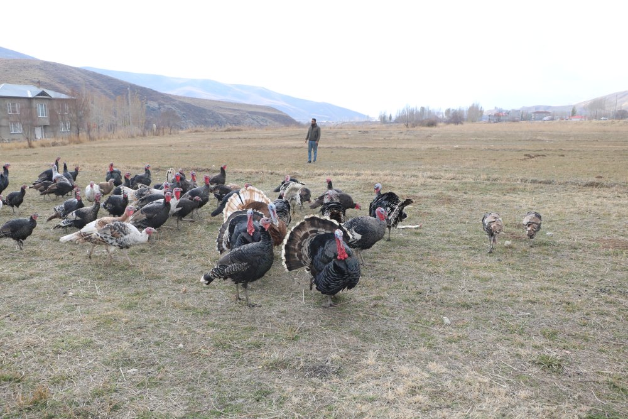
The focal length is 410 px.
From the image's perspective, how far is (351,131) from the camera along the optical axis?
55844mm

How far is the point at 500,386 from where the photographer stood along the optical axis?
4113mm

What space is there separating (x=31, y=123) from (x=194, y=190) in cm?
4114

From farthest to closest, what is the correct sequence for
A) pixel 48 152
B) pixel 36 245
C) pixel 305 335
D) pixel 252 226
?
pixel 48 152
pixel 36 245
pixel 252 226
pixel 305 335

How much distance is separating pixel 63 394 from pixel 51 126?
57026mm

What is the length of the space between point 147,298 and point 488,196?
10495 mm

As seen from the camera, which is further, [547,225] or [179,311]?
[547,225]

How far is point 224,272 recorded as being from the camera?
5797 millimetres

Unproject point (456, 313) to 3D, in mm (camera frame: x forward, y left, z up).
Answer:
(5629, -1938, -1405)

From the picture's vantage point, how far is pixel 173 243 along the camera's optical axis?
28.7 ft

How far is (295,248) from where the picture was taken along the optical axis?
20.0 ft

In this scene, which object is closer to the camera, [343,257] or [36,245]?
[343,257]

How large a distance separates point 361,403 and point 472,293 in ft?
10.1

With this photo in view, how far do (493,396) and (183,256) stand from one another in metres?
5.85

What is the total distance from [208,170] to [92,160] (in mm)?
10013

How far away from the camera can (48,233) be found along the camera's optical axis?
9.03 metres

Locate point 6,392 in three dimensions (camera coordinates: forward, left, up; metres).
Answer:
(3.92, 2.91, -1.73)

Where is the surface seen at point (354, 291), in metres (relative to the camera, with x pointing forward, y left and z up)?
(6.38, -0.62, -1.26)

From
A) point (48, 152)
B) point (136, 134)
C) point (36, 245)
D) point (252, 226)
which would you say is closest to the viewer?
point (252, 226)

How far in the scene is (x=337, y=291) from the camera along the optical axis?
578cm

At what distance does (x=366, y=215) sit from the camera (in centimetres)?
1081

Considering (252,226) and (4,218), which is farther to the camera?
(4,218)

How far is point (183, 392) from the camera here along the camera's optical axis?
4020 millimetres
